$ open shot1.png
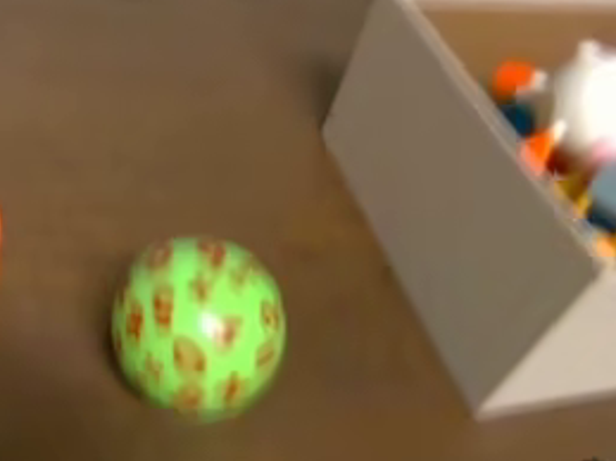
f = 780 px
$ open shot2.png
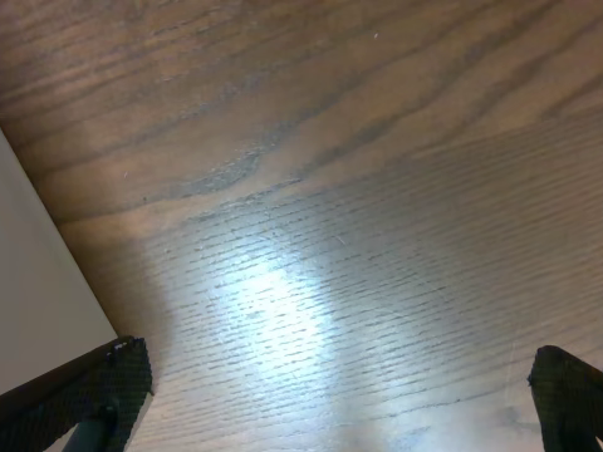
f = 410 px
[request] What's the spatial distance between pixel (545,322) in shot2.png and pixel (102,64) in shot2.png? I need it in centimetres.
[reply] ~27.4 centimeters
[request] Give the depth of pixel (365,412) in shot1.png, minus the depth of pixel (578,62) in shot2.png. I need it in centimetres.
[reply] 15.2 centimeters
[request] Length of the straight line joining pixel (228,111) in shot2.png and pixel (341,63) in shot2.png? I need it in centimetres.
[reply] ~5.9 centimeters
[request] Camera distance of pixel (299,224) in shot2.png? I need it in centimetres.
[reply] ~21.9 centimeters
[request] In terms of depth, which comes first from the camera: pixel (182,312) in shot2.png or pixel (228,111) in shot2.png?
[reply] pixel (228,111) in shot2.png
